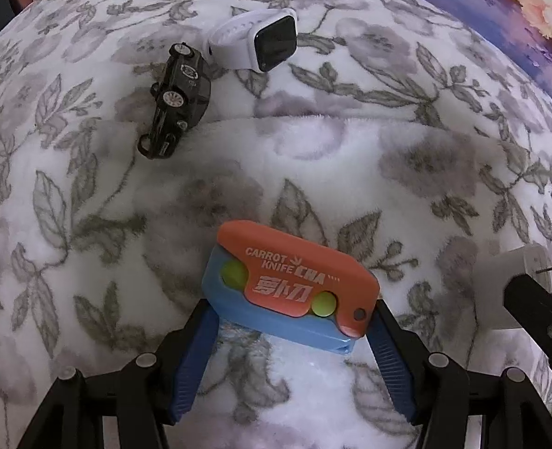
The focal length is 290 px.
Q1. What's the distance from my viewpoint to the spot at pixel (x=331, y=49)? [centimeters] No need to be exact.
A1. About 17cm.

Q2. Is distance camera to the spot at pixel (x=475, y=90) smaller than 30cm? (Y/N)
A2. Y.

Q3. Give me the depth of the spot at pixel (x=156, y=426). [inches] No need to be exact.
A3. The spot at pixel (x=156, y=426) sits about 2in away.

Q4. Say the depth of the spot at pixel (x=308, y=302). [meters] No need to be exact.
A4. Roughly 0.10m.

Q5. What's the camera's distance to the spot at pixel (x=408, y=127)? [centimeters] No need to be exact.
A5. Its depth is about 14cm.

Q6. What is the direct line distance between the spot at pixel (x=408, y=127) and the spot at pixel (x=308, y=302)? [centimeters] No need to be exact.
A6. ~11cm

